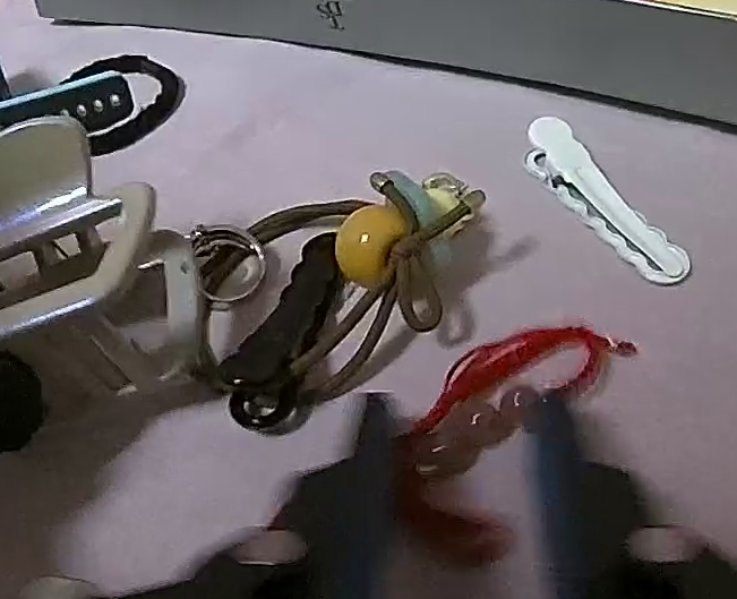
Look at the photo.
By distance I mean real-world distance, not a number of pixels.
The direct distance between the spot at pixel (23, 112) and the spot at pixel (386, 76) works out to 0.119 m.
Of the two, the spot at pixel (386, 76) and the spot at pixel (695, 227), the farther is the spot at pixel (386, 76).
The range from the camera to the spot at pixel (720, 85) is 0.166 m.
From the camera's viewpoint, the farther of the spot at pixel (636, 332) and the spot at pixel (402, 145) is the spot at pixel (402, 145).
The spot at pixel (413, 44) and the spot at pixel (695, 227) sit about 0.104 m from each other.
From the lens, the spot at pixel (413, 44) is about 0.207 m away.
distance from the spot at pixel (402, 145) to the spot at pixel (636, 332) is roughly 0.086 m
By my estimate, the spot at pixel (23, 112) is 0.196 m from the camera.
